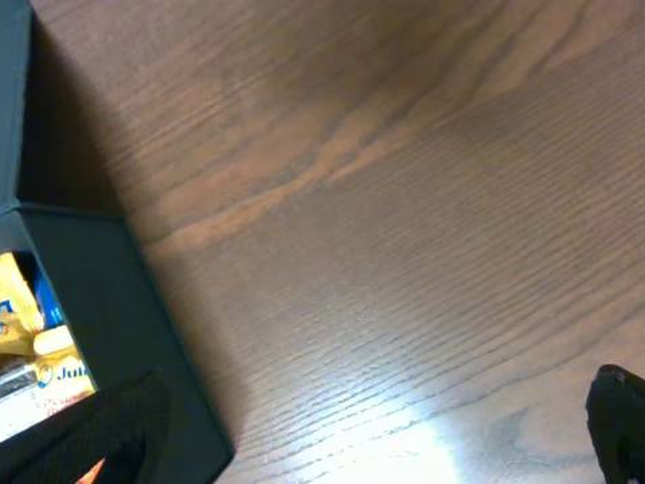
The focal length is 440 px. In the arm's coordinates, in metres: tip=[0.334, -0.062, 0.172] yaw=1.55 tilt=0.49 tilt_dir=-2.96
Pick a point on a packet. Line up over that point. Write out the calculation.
Packet: pixel (3, 323)
Going straight down, the gripper lands at: (405, 310)
Gap right in the image: about -0.235 m
Gap up in the image: about -0.008 m
Image right, in the arm's axes = (cos(yaw), sin(yaw)) = (cos(1.55), sin(1.55)) = (0.021, 1.000)
Image up, in the arm's axes = (-sin(yaw), cos(yaw)) = (-1.000, 0.021)
Move = gap right * image right + gap up * image up = -0.235 * (0.021, 1.000) + (-0.008) * (-1.000, 0.021) = (0.003, -0.235) m
New position = tip + move = (0.334, -0.062) + (0.003, -0.235) = (0.337, -0.297) m
Length of the move = sqrt(0.003^2 + (-0.235)^2) = 0.235 m
Lined up before moving (within 0.02 m)? 0.235 >= 0.02, so no
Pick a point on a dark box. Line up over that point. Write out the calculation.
Dark box: pixel (79, 242)
Going straight down, the gripper lands at: (405, 310)
Gap right in the image: about -0.185 m
Gap up in the image: about 0.040 m
Image right, in the arm's axes = (cos(yaw), sin(yaw)) = (cos(1.55), sin(1.55)) = (0.021, 1.000)
Image up, in the arm's axes = (-sin(yaw), cos(yaw)) = (-1.000, 0.021)
Move = gap right * image right + gap up * image up = -0.185 * (0.021, 1.000) + 0.040 * (-1.000, 0.021) = (-0.044, -0.184) m
New position = tip + move = (0.334, -0.062) + (-0.044, -0.184) = (0.290, -0.246) m
Length of the move = sqrt((-0.044)^2 + (-0.184)^2) = 0.189 m
Lined up before moving (within 0.02 m)? 0.189 >= 0.02, so no
